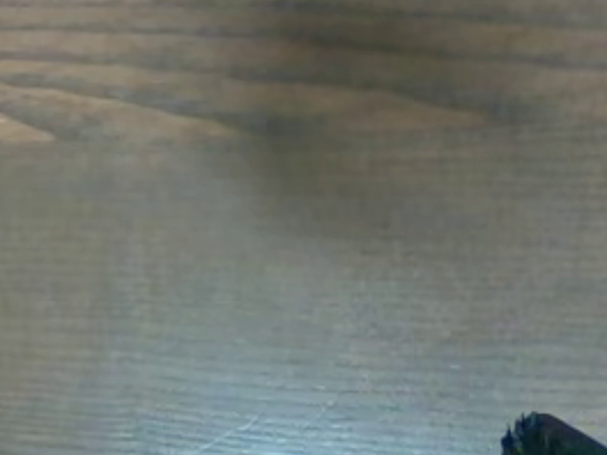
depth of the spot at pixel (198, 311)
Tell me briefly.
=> The depth is 0.270 m.
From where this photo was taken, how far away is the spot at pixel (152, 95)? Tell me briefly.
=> 0.279 m from the camera.
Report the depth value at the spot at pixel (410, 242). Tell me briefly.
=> About 0.267 m.
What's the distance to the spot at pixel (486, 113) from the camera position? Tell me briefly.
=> About 0.270 m from the camera.
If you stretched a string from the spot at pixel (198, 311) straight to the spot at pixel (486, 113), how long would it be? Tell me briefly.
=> Just about 0.123 m.
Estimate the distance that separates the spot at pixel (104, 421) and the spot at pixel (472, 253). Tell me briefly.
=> About 0.144 m apart.
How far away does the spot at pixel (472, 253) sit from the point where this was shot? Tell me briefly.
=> It's 0.266 m away.
